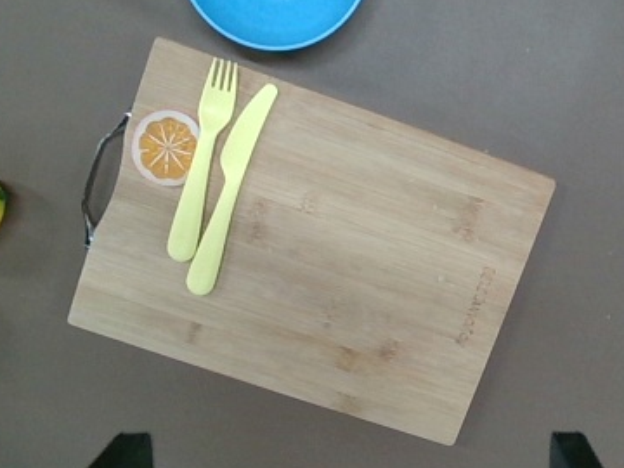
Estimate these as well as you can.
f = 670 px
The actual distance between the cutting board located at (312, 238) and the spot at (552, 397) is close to 0.25 m.
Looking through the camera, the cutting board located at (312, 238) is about 0.54 m away.
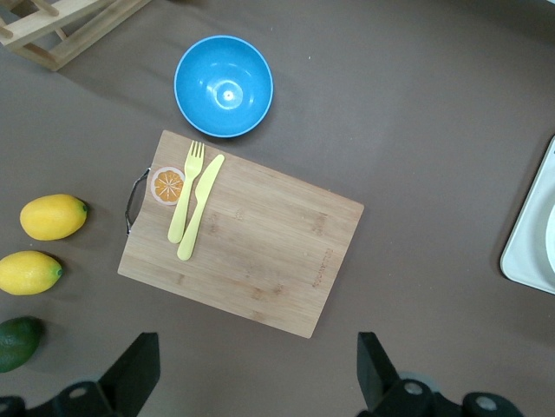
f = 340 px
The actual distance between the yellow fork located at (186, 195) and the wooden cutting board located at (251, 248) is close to 0.13 m.
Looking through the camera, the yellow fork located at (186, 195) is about 0.51 m away.
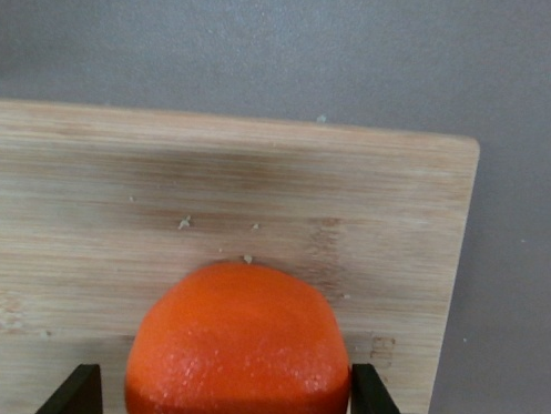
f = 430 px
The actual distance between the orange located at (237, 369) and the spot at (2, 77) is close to 0.14 m.
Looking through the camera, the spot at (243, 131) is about 0.16 m away.
